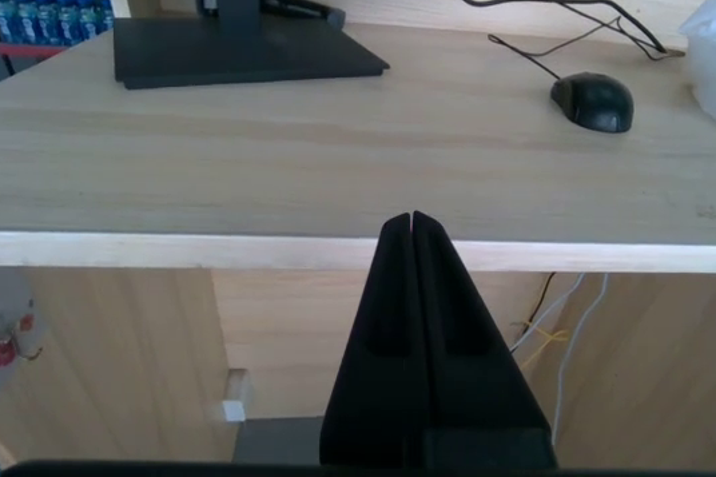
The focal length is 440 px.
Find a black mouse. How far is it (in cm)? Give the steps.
Position in the image: (589, 95)
Endpoints: (550, 93), (633, 109)
Size in the image = √((633 − 550)² + (109 − 93)²) = 85 px
Physical size ≈ 6.9 cm
Distance from the camera = focal length × physical size ÷ size in the image = 440 × 6.9 ÷ 85 = 35.7 cm
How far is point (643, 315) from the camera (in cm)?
73.3
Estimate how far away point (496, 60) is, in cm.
49.1
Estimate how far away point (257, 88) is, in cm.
36.8
